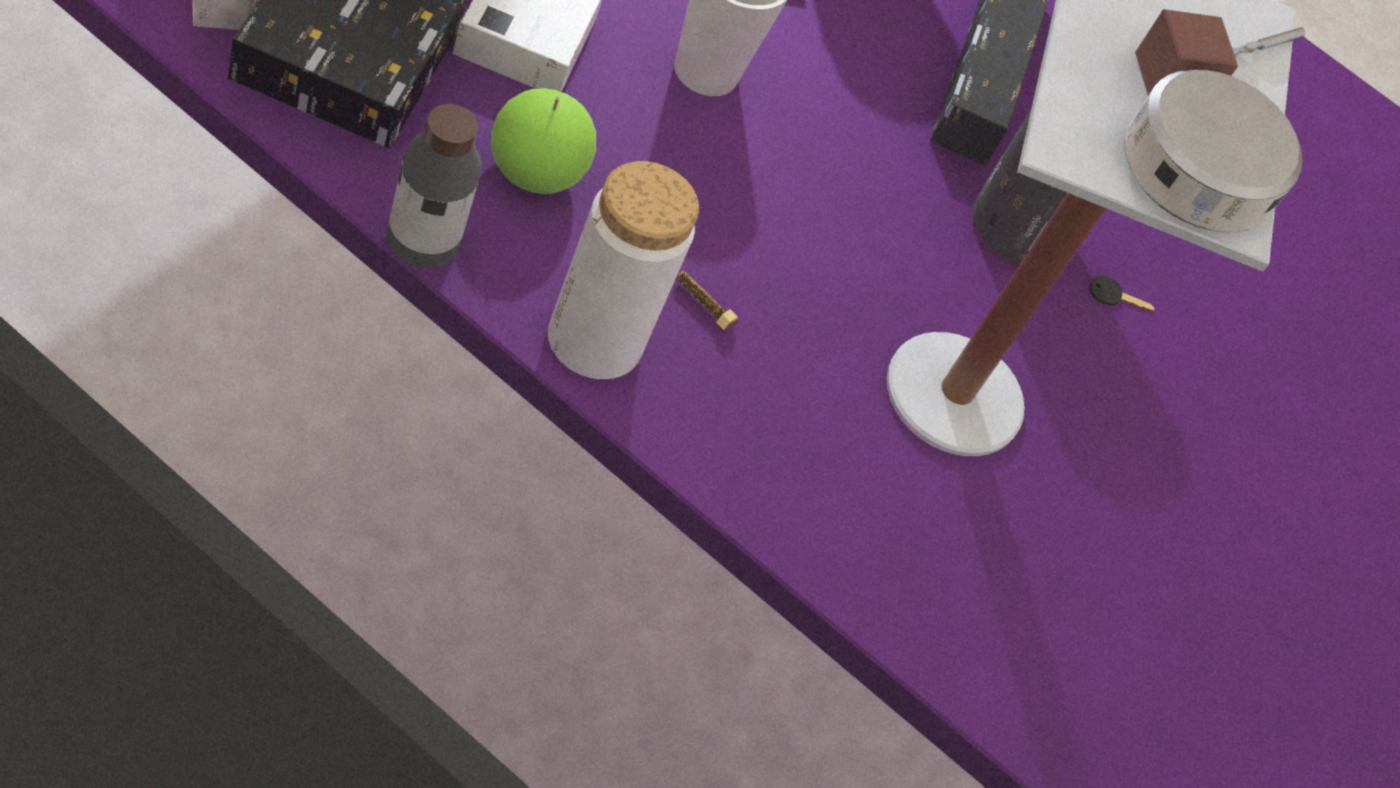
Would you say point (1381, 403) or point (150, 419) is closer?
point (1381, 403)

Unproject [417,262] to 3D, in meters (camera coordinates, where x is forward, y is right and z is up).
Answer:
(1.223, -0.176, 0.082)

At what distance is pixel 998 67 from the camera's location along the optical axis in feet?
4.655

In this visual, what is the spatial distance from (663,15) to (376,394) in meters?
0.727

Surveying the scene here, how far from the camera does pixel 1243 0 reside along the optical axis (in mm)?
1103

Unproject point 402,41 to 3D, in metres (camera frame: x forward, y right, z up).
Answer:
(1.276, -0.194, 0.230)

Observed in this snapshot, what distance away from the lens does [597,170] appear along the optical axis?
1313mm

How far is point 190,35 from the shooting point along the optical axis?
1281mm

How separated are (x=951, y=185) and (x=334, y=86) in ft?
1.450

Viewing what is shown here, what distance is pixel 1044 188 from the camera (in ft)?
4.287

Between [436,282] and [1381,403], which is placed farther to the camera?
[1381,403]

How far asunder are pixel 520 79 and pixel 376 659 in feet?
1.856

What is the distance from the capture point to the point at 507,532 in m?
1.965

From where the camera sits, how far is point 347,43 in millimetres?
1262

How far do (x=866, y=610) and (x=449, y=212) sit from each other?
0.348 metres

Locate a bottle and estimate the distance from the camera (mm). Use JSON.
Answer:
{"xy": [435, 189], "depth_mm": 1166}

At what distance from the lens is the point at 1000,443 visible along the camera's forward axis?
1.267 meters

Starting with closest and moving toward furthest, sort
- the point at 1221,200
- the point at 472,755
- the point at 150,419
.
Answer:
the point at 472,755, the point at 1221,200, the point at 150,419
